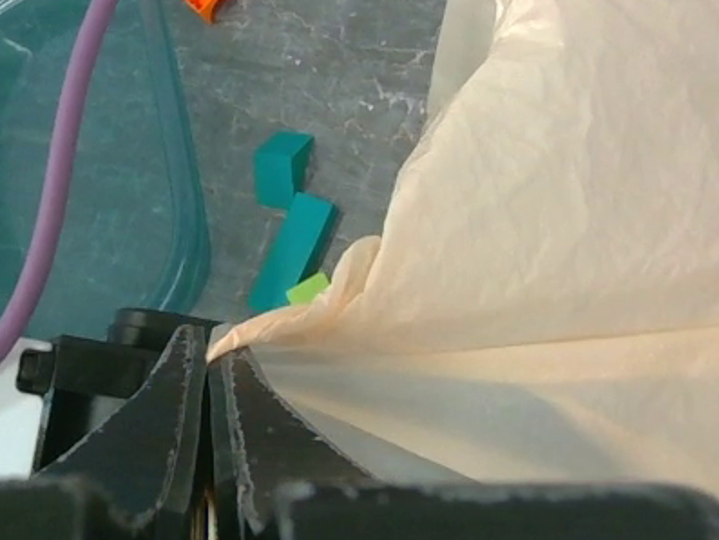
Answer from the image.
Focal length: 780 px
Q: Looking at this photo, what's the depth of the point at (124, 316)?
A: 23.5 centimetres
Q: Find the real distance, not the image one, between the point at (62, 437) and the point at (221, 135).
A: 32.5 centimetres
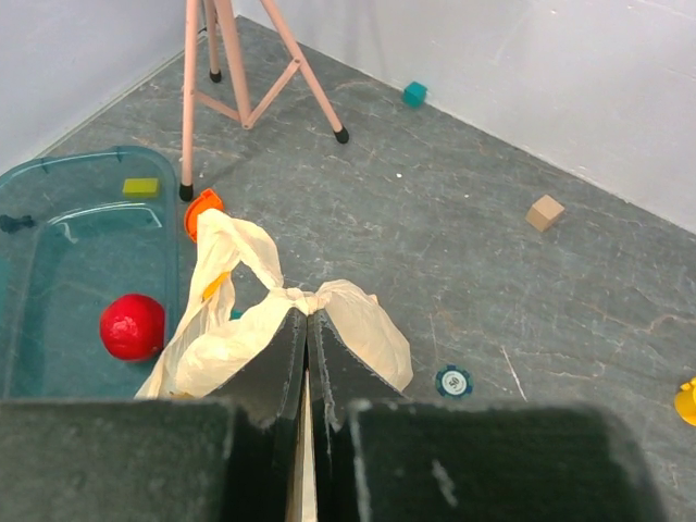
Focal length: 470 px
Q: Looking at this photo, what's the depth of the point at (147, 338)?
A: 49.3 centimetres
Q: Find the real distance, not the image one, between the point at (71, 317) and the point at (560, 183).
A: 67.7 centimetres
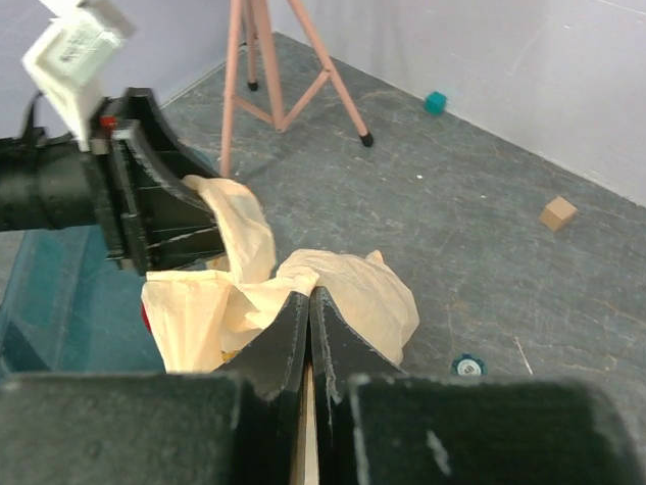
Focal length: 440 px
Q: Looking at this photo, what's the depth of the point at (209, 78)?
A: 84.5 centimetres
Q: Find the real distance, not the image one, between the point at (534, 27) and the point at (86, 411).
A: 68.4 centimetres
